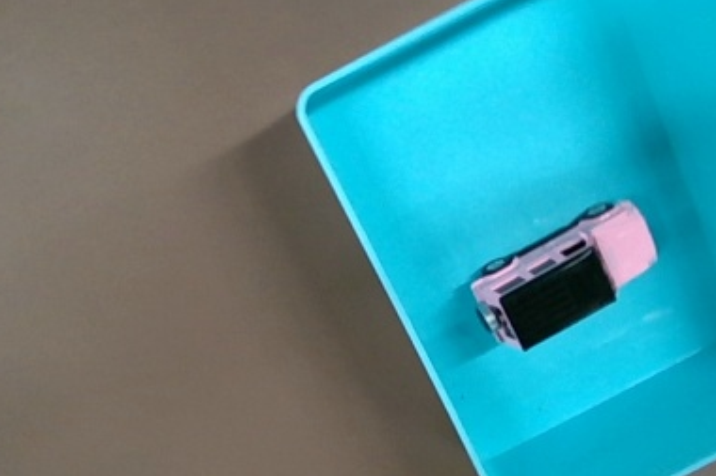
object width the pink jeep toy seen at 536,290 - 0.060 metres.
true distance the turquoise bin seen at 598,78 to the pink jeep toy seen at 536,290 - 0.154 metres.
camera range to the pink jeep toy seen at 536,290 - 0.472 metres.
